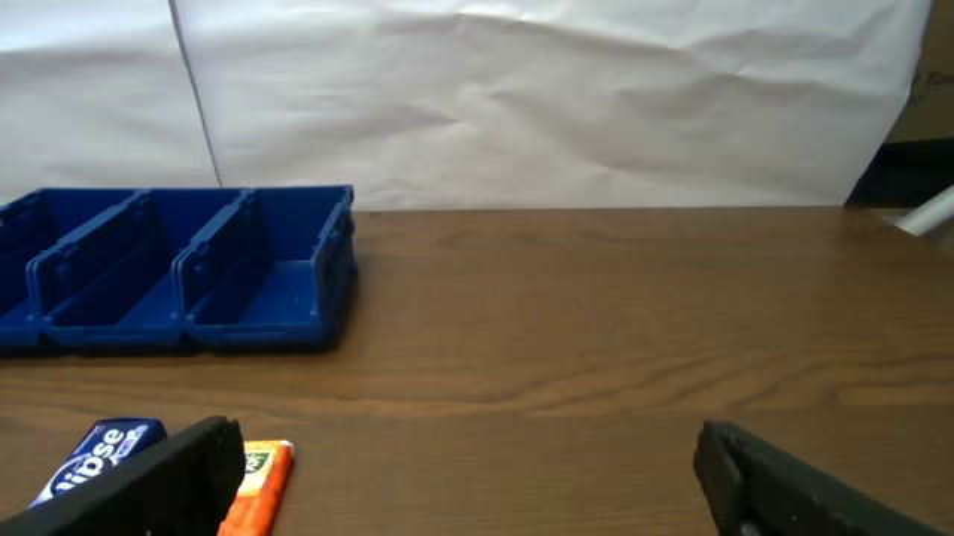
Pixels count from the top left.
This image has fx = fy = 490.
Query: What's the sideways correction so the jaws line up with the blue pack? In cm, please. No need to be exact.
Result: left 20
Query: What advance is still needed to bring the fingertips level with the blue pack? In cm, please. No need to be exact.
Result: 12
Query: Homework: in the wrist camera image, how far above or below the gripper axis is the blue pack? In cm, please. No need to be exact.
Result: down 14
